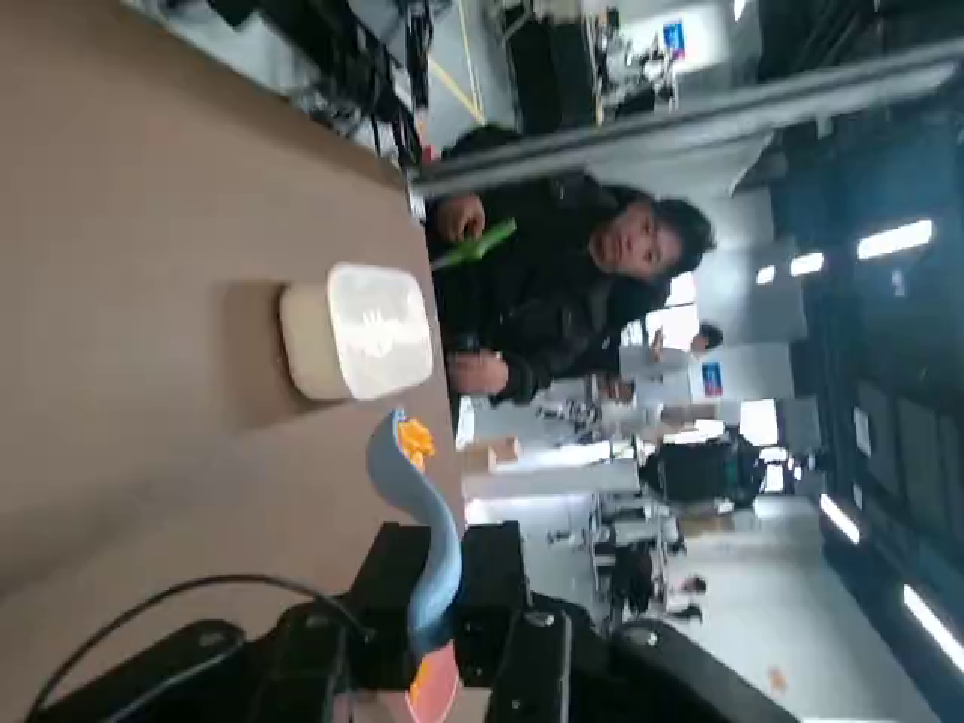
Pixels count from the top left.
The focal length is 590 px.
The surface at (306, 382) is 0.021 meters above the table.
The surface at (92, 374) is 0.000 meters above the table.
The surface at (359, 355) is 0.063 meters above the table.
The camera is 0.317 meters above the table.
